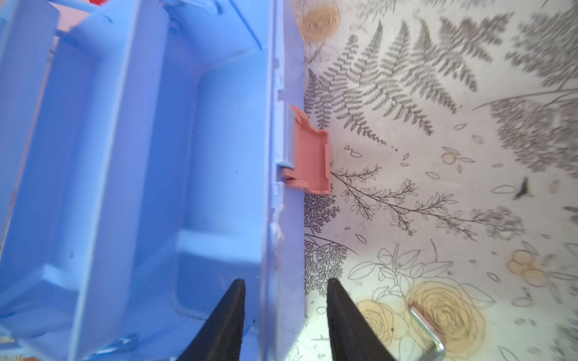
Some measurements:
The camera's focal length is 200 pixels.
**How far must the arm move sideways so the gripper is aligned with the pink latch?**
Right: 1.6 cm.

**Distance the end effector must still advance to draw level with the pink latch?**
Approx. 5.7 cm.

